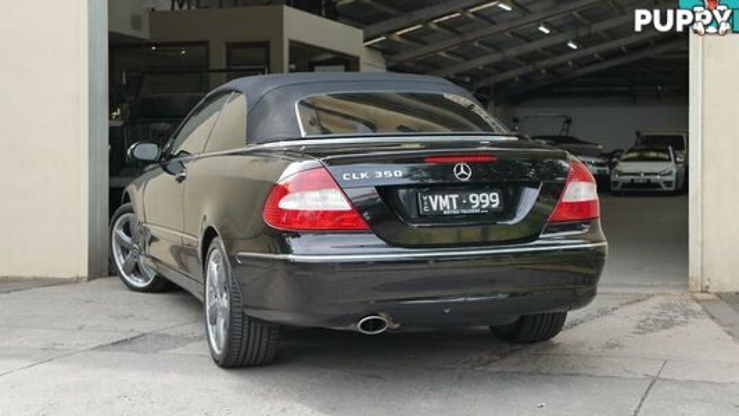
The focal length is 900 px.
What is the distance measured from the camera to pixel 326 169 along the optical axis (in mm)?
4021

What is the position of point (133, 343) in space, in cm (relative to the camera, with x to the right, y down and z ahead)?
(-143, 82, 549)

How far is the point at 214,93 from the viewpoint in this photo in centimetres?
576

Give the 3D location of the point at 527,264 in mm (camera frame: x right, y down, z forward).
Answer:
(717, 255, 4097)

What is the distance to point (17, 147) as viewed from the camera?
26.9 feet

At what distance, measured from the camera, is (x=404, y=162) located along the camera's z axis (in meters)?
4.05

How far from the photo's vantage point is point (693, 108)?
6937 mm

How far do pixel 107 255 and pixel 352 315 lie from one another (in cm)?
502

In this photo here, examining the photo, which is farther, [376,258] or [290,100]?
[290,100]

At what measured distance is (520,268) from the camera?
4086 millimetres

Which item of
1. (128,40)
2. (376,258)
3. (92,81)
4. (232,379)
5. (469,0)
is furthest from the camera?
(469,0)

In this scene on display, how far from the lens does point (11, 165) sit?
8.24 metres

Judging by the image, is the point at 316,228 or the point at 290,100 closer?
the point at 316,228

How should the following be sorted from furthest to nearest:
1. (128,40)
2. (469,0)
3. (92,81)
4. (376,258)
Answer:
(469,0), (128,40), (92,81), (376,258)

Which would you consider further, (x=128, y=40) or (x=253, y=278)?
(x=128, y=40)

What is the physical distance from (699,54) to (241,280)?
4.36 m

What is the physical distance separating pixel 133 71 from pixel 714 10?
14681 millimetres

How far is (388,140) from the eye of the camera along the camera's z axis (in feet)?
14.9

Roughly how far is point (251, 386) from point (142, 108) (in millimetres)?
6792

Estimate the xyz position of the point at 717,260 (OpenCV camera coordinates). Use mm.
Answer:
(2670, 399, 6923)

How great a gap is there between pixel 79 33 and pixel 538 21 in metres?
22.8

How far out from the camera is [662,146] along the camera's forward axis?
23727 mm

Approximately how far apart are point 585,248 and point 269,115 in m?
1.79
